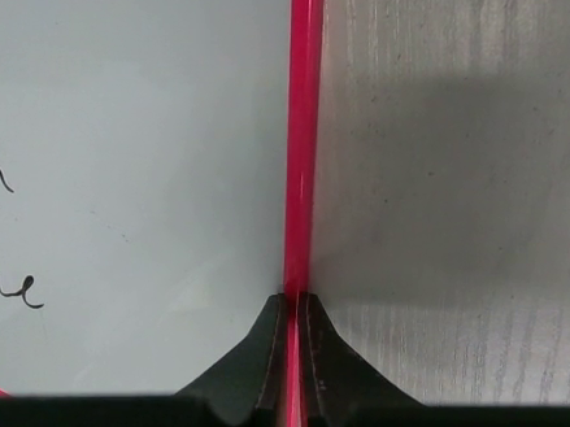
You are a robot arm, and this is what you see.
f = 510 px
Comparing the spot at (490,344) with the spot at (52,360), the object at greater depth is the spot at (52,360).
Comparing the spot at (291,262) with the spot at (401,118), the object at greater depth is the spot at (291,262).
Comparing the spot at (205,130) with the spot at (170,388), the object at greater depth is the spot at (170,388).
The spot at (440,349) lies at roughly 0.135 metres from the camera.
The spot at (440,349) lies at a distance from the spot at (490,344) of about 0.013 metres.
Taking depth into account, the spot at (205,130) and the spot at (401,118) are 0.054 metres apart.
